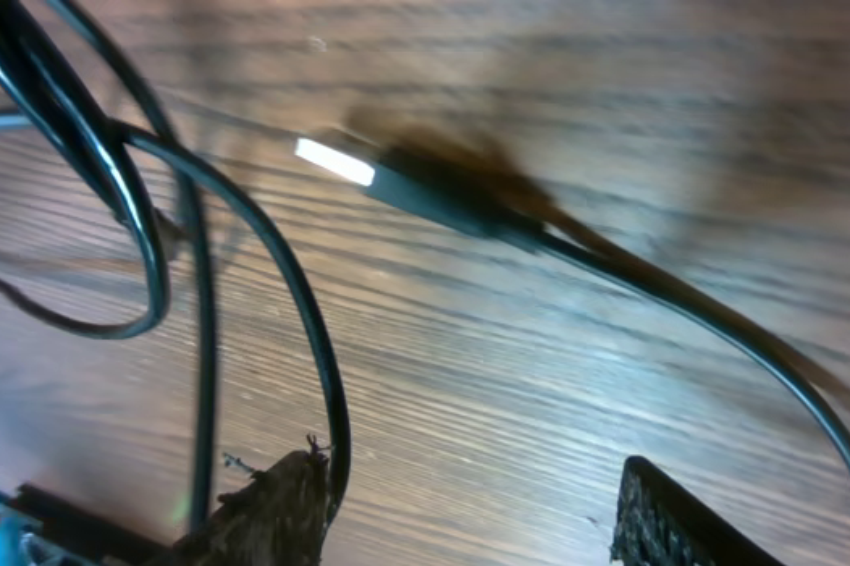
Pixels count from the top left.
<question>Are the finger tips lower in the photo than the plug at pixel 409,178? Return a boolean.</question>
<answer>True</answer>
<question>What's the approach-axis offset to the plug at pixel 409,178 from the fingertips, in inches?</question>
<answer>1.6 in</answer>
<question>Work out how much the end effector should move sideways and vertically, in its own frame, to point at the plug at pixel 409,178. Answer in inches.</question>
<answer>Left by 0.6 in, up by 1.8 in</answer>
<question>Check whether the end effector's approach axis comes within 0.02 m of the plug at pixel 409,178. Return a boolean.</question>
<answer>False</answer>
